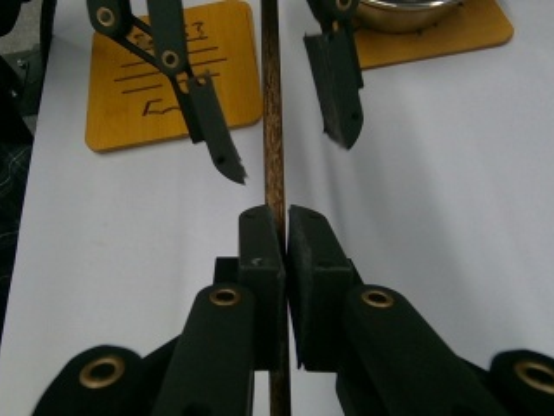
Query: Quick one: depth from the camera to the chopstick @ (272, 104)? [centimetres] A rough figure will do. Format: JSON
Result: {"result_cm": 12}
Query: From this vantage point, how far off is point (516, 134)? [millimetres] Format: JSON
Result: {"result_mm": 273}
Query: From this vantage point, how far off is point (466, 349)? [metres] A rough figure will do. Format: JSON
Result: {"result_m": 0.22}
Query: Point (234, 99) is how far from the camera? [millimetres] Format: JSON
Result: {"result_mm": 290}
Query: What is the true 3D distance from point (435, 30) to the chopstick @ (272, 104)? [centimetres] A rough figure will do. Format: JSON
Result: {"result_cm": 26}
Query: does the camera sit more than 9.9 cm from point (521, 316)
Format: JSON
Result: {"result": true}
